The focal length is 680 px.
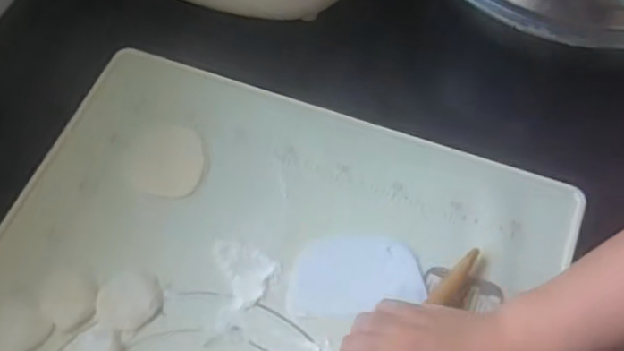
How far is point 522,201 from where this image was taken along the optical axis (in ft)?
1.79

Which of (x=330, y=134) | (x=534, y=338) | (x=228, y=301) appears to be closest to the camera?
(x=534, y=338)

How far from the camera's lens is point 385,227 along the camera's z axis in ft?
1.80

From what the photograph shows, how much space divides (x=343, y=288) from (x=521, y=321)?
0.484 feet

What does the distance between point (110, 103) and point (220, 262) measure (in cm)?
19.3

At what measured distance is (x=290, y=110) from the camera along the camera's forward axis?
1.986 feet

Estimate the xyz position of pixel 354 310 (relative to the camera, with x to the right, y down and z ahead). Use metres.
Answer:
(0.032, 0.103, 0.517)

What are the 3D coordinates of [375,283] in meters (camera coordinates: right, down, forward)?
(0.050, 0.084, 0.527)

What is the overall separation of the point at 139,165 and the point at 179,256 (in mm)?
95

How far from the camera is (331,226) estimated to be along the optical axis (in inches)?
21.60

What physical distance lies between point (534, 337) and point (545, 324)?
1.1cm

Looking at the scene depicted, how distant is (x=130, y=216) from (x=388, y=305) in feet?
0.75

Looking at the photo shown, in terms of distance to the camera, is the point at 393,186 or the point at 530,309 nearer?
the point at 530,309

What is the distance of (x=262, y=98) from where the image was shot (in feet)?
2.01

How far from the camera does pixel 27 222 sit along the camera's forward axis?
560mm

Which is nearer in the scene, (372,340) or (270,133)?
(372,340)

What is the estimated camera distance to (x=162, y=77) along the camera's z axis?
0.64 m

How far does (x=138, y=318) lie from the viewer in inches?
20.65

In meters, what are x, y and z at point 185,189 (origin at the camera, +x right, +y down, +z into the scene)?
(-0.107, 0.012, 0.575)

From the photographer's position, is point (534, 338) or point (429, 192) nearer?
point (534, 338)

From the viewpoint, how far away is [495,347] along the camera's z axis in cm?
42.3

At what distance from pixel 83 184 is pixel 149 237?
80mm

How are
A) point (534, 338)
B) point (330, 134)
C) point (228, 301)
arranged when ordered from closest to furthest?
point (534, 338) → point (228, 301) → point (330, 134)
